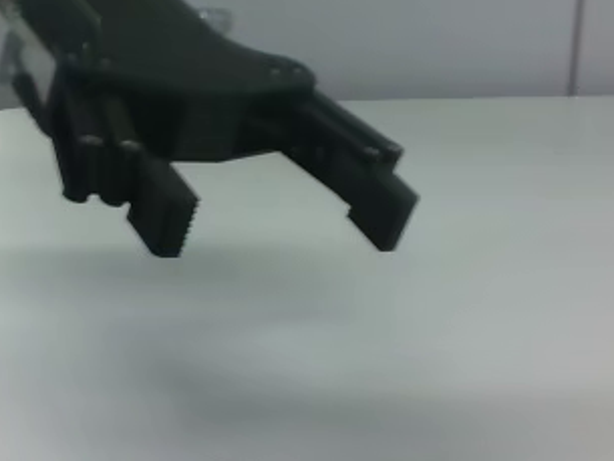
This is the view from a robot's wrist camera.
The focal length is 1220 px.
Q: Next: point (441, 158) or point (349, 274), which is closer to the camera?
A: point (349, 274)
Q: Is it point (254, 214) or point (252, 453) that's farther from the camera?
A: point (254, 214)
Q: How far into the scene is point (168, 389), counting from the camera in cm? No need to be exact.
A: 47
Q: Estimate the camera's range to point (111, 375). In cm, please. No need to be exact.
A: 48
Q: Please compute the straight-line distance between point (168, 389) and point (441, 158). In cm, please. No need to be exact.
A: 30
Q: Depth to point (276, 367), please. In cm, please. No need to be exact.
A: 49
